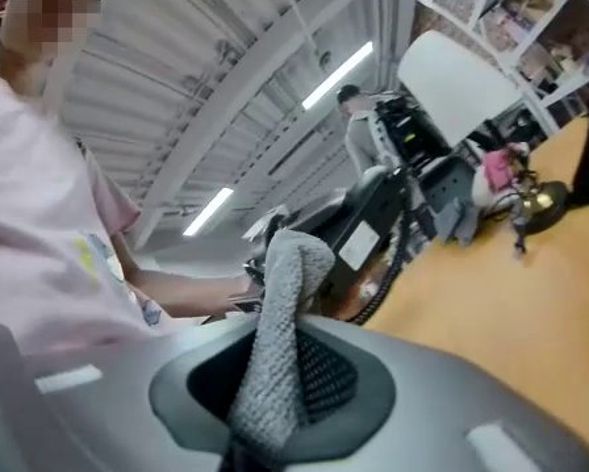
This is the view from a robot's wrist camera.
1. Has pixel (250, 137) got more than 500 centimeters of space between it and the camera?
No
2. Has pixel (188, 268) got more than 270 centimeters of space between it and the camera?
Yes
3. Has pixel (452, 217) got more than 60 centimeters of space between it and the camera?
No
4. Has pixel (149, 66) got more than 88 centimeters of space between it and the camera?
Yes
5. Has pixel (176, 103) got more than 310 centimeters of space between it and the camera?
No
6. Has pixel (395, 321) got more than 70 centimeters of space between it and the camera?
No
